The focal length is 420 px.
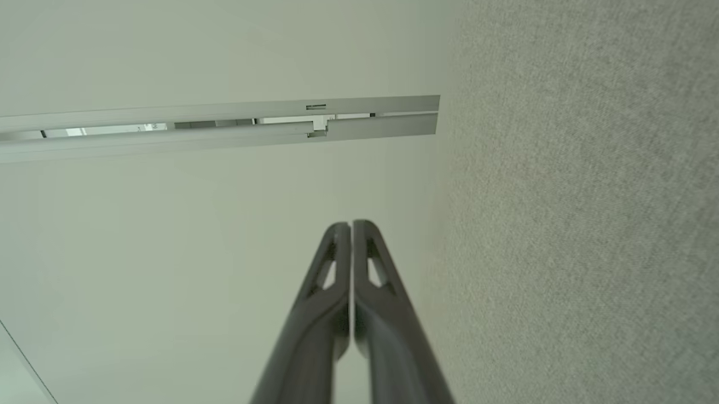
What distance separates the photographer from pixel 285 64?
693 millimetres

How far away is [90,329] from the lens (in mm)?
979

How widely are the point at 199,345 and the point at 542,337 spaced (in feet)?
3.266

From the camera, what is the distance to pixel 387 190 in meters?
0.851

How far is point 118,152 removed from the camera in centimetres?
74.4

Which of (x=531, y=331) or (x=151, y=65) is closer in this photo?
(x=531, y=331)

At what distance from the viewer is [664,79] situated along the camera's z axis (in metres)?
0.149

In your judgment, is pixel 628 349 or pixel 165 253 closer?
pixel 628 349

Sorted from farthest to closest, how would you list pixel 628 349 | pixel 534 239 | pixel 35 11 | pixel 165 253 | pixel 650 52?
pixel 165 253
pixel 35 11
pixel 534 239
pixel 628 349
pixel 650 52

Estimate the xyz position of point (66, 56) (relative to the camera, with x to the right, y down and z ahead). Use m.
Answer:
(-0.473, -0.236, 0.645)

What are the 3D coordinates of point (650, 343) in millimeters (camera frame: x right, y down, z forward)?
(111, 54, 163)

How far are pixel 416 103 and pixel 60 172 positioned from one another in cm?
67.5

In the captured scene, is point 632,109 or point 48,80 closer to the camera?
point 632,109

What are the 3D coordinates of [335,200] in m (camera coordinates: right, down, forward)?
(-0.047, -0.003, 0.852)

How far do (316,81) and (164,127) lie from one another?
0.287 metres

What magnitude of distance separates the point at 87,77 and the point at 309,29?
1.241 ft

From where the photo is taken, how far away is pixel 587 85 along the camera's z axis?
18.7 centimetres

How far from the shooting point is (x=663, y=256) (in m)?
0.154

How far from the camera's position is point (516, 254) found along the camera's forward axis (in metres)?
0.257

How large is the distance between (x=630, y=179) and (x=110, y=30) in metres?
0.731

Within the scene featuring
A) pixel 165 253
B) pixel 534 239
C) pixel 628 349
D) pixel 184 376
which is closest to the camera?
pixel 628 349

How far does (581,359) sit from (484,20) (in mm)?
221

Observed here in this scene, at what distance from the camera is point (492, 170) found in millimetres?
283
